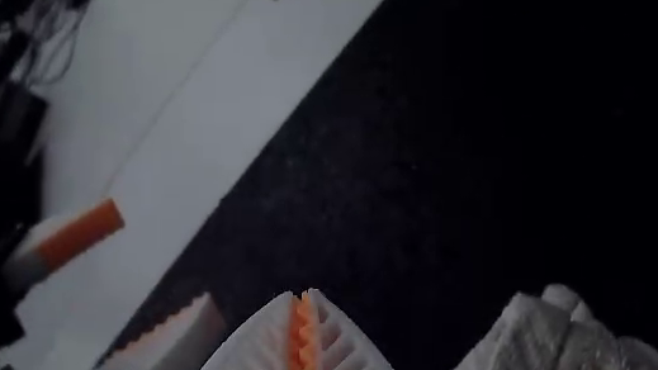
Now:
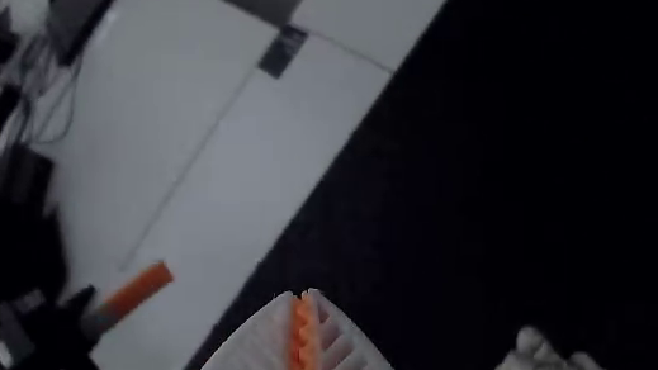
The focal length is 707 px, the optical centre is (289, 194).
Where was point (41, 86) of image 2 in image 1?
[50, 31]
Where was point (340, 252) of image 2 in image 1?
[318, 181]
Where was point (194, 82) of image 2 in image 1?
[191, 12]
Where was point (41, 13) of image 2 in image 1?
out of view
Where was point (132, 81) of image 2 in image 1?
[132, 17]
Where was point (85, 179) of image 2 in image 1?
[74, 118]
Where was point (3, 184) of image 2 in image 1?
out of view
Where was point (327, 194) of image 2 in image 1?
[310, 114]
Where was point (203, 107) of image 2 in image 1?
[196, 35]
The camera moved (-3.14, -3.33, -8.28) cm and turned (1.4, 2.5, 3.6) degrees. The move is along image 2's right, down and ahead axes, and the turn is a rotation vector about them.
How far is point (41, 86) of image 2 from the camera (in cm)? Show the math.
Same point in image 1: (50, 31)
Lens distortion: too large to triangulate
Depth ≈ 124.6 cm
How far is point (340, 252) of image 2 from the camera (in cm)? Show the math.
Same point in image 1: (318, 181)
Lens distortion: small
Without the rotation = (318, 181) rotated by (-1.4, -2.5, -3.6) degrees = (287, 197)
Shift in y = 197 - 252 = -55 px
Pixels from centre = 197 - 194 = 3 px
Depth = (focal length * move down - pixels from centre * move ahead) / shift = (707 * (-3.33) - 3 * (-8.28)) / (-55) = (-2354.31 - (-24.84)) / (-55) = -2329.47 / (-55) = 42.4 cm
